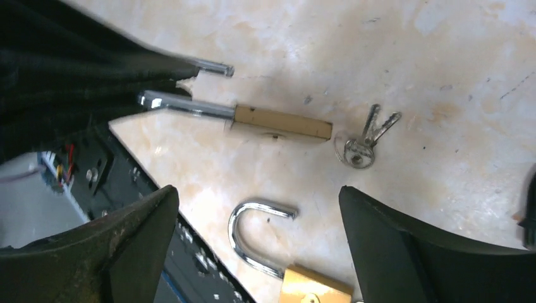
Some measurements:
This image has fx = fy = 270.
**Question:** How far are the fingers' ends from the padlock located at (308, 287), in cm? Digits only.
**Answer:** 9.7

